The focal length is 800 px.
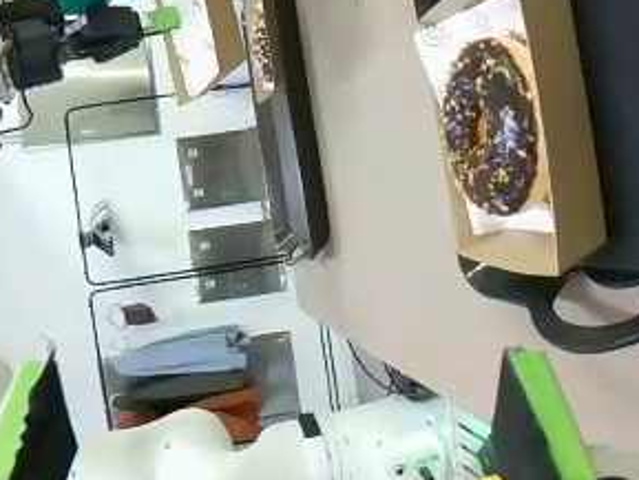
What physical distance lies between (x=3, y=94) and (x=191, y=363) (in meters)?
3.652

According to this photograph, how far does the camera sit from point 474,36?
396mm

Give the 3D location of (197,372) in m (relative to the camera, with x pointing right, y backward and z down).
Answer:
(-0.650, -4.287, 0.726)

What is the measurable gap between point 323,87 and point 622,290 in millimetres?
575

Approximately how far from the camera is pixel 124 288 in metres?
4.274

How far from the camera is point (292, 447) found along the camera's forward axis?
43.28 inches

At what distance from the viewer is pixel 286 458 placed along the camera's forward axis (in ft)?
3.569

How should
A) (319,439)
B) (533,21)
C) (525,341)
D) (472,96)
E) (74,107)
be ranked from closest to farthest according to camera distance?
(533,21), (472,96), (525,341), (319,439), (74,107)

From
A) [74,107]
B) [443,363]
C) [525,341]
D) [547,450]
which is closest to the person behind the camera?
[547,450]

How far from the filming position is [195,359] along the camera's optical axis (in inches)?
168.56

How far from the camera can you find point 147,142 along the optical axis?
4.294 meters

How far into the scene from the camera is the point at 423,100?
1.931 feet

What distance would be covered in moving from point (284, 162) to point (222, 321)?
132.12 inches

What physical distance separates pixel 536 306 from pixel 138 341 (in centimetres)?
407.7

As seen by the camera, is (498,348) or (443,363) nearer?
(498,348)

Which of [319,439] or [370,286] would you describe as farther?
[319,439]

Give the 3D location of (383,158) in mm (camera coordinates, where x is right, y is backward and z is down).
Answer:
(57, -711, -72)

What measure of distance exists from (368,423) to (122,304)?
3.365m

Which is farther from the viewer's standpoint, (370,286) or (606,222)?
(370,286)

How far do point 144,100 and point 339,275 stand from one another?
354.8cm

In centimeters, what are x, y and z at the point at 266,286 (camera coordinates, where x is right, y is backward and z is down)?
(-29.1, -443.7, 26.0)

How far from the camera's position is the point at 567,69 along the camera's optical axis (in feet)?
1.150

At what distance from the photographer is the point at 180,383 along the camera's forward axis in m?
4.293
